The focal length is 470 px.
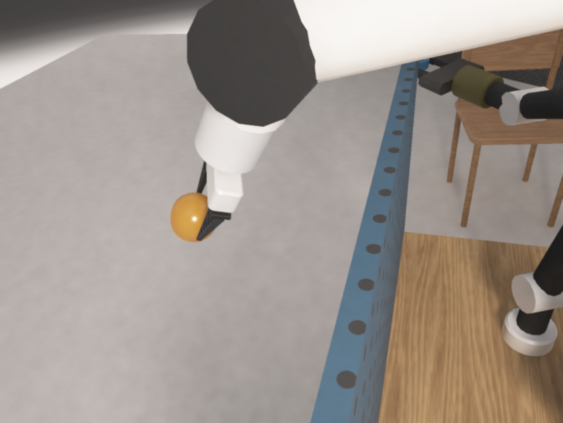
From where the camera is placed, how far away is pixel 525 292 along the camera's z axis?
2.318ft

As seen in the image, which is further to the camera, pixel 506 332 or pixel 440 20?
pixel 506 332

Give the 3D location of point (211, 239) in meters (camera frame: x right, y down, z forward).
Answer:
(-0.340, 0.135, 2.275)

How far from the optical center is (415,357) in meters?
0.771

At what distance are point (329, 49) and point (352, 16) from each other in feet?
0.097

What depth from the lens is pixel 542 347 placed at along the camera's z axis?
73.7cm

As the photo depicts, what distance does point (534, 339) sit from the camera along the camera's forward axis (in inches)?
29.04

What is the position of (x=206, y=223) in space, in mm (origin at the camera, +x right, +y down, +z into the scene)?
(-88, 14, 548)

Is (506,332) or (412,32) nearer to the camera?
(412,32)

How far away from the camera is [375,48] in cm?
34.4

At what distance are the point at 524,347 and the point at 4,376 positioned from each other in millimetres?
1761

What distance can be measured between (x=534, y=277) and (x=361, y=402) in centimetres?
48.4

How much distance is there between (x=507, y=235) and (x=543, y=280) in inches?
61.92

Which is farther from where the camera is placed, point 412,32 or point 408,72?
point 408,72

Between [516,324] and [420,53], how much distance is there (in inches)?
23.11

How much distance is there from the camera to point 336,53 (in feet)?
1.166

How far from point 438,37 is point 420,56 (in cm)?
2.5

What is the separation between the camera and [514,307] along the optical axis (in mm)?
836

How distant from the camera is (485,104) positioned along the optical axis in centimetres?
88.6

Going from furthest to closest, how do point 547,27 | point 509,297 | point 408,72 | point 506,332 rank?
1. point 509,297
2. point 506,332
3. point 408,72
4. point 547,27

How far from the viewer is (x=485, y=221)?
220.2cm

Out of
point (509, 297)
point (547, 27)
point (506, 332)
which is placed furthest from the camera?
point (509, 297)

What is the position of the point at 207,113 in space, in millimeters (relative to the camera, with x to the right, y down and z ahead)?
(-72, -95, 455)
